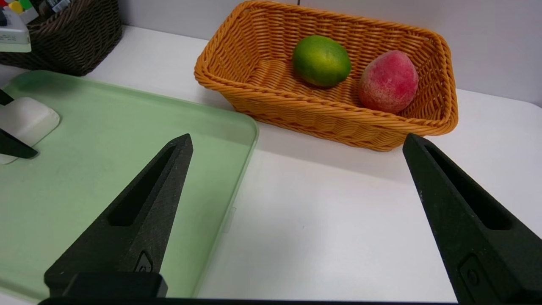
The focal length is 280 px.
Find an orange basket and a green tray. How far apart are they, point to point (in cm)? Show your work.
Orange basket: pixel (243, 66), depth ≈ 40.7 cm
Green tray: pixel (121, 122), depth ≈ 37.2 cm
Gap across the image ≈ 18.5 cm
Depth gap = 40.7 - 37.2 = 3.5 cm
Total distance = sqrt(gap across the image^2 + depth gap^2) = sqrt(18.5^2 + 3.5^2) = 18.8 cm
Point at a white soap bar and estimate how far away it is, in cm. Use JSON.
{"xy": [29, 120], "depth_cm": 33.6}
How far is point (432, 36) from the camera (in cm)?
36.4
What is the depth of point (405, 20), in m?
0.376
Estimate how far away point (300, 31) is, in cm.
41.5
